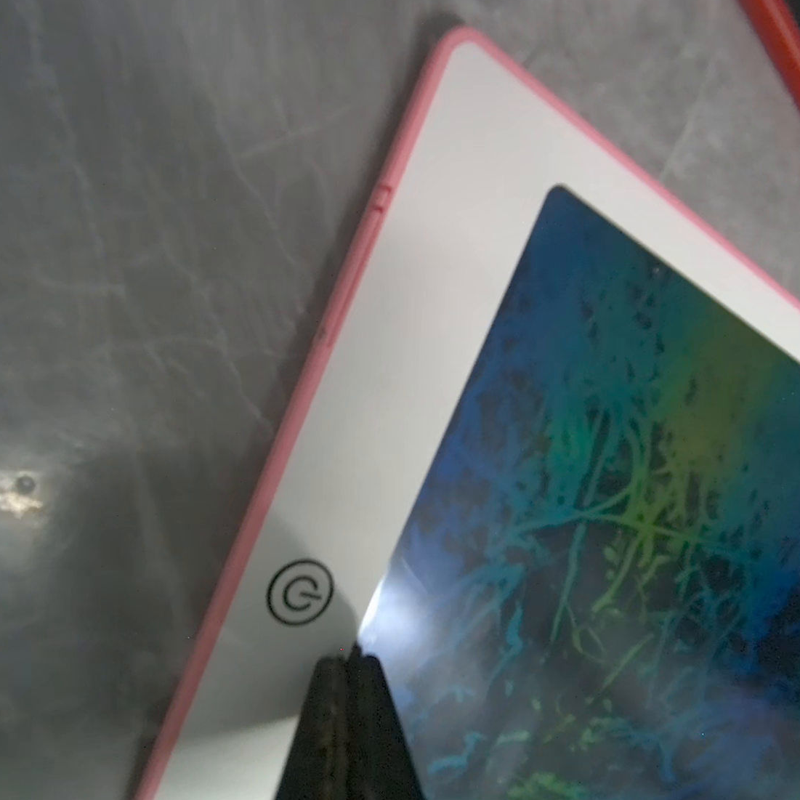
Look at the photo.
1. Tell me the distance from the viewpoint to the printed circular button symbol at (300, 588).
0.091 metres
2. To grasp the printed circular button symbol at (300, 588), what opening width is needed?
0.012 metres
